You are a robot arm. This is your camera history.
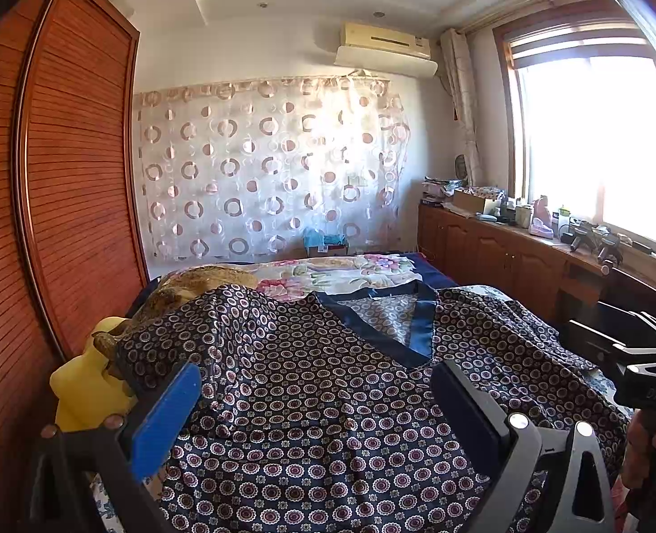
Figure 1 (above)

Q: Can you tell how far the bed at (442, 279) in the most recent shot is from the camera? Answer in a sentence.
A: The camera depth at the bed at (442, 279) in the most recent shot is 129 centimetres.
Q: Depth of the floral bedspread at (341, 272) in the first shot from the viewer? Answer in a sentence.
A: The estimated depth of the floral bedspread at (341, 272) in the first shot from the camera is 138 centimetres.
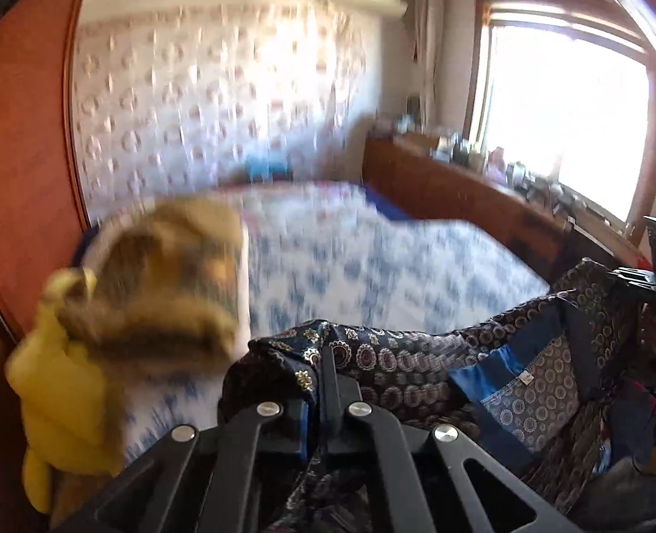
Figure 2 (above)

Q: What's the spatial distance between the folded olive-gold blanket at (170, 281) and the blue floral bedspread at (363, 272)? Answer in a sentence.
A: In the real scene, the folded olive-gold blanket at (170, 281) and the blue floral bedspread at (363, 272) are separated by 26 centimetres, point to point.
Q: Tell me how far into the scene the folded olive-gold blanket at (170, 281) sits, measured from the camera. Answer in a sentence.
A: Looking through the camera, the folded olive-gold blanket at (170, 281) is about 23 centimetres away.
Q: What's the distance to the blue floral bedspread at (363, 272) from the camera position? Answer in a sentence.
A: The blue floral bedspread at (363, 272) has a depth from the camera of 39 centimetres.
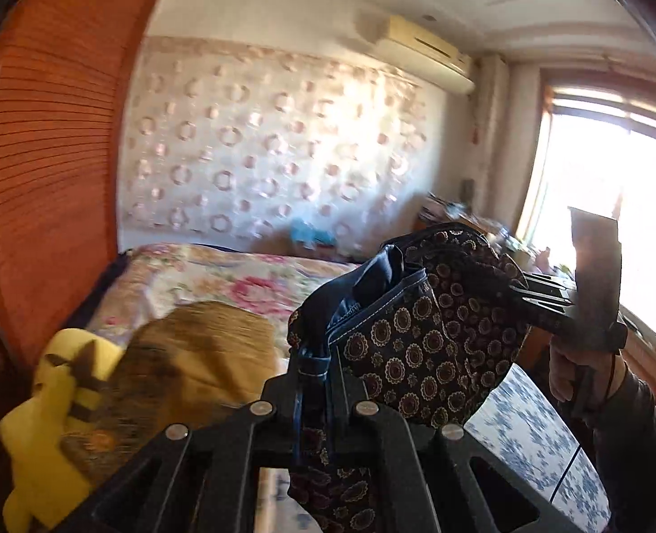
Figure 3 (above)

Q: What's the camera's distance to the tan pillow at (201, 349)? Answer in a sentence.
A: The depth of the tan pillow at (201, 349) is 26 centimetres.
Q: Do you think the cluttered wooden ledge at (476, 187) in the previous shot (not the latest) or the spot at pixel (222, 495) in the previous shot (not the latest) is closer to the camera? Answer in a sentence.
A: Between the cluttered wooden ledge at (476, 187) in the previous shot (not the latest) and the spot at pixel (222, 495) in the previous shot (not the latest), the one closer to the camera is the spot at pixel (222, 495) in the previous shot (not the latest).
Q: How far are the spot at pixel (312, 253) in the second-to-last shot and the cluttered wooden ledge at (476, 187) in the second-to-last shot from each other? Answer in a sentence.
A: The segment joining the spot at pixel (312, 253) in the second-to-last shot and the cluttered wooden ledge at (476, 187) in the second-to-last shot has a length of 137 centimetres.
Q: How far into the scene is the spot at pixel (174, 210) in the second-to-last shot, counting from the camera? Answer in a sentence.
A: The image puts the spot at pixel (174, 210) in the second-to-last shot at a depth of 35 centimetres.
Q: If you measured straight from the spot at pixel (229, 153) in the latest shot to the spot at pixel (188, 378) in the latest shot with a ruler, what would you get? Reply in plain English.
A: Straight-line distance, the spot at pixel (229, 153) in the latest shot to the spot at pixel (188, 378) in the latest shot: 175 centimetres.
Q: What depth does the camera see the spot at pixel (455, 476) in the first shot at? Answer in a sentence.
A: Seen from the camera, the spot at pixel (455, 476) in the first shot lies at a depth of 17 centimetres.
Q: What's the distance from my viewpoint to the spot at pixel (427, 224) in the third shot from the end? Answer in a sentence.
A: The spot at pixel (427, 224) in the third shot from the end has a depth from the camera of 222 centimetres.
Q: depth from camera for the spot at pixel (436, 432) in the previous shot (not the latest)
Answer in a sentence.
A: The distance from the camera to the spot at pixel (436, 432) in the previous shot (not the latest) comes out to 6 centimetres.
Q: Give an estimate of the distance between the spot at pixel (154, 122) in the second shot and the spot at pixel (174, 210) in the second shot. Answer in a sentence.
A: The real-world distance between the spot at pixel (154, 122) in the second shot and the spot at pixel (174, 210) in the second shot is approximately 170 centimetres.
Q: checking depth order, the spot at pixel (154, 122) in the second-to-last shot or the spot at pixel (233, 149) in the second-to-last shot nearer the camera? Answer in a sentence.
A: Between the spot at pixel (233, 149) in the second-to-last shot and the spot at pixel (154, 122) in the second-to-last shot, the nearer to the camera turns out to be the spot at pixel (154, 122) in the second-to-last shot.
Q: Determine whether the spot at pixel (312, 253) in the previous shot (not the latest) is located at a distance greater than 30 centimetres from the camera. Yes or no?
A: yes
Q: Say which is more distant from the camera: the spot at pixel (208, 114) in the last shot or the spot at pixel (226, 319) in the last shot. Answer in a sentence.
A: Of the two, the spot at pixel (208, 114) in the last shot and the spot at pixel (226, 319) in the last shot, the farther is the spot at pixel (208, 114) in the last shot.
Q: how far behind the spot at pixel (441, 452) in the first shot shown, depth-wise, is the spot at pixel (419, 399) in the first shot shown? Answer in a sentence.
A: The spot at pixel (419, 399) in the first shot shown sits deeper in the scene than the spot at pixel (441, 452) in the first shot shown, by 6 centimetres.
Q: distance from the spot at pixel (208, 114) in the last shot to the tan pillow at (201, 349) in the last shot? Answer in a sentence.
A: The segment joining the spot at pixel (208, 114) in the last shot and the tan pillow at (201, 349) in the last shot has a length of 177 centimetres.
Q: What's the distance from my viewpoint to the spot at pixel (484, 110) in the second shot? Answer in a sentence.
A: From where the picture was taken, the spot at pixel (484, 110) in the second shot is about 157 centimetres away.
